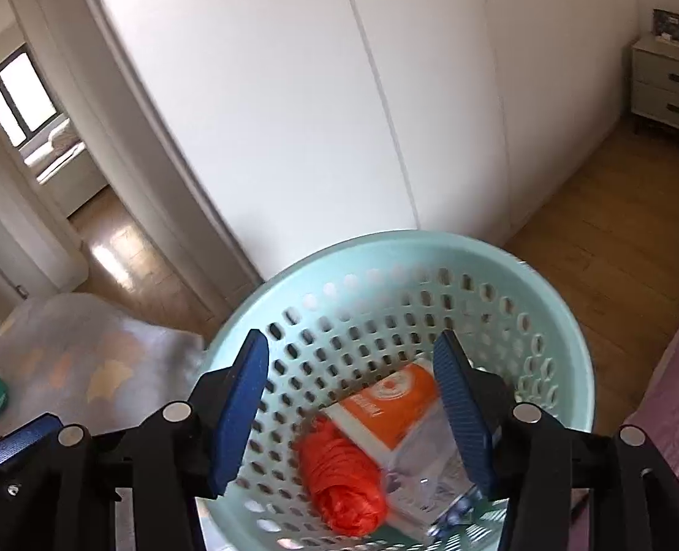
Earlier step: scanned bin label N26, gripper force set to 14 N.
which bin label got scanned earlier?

N26

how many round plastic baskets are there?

just one

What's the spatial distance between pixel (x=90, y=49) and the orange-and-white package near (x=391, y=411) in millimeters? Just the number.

1086

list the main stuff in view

basket, packaging, gripper fingers, wall panels, wood floor, drawer cabinet, patterned fabric, window

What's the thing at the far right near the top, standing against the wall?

It's a small pale cabinet with drawers.

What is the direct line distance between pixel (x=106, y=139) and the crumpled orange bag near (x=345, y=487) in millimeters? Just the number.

1040

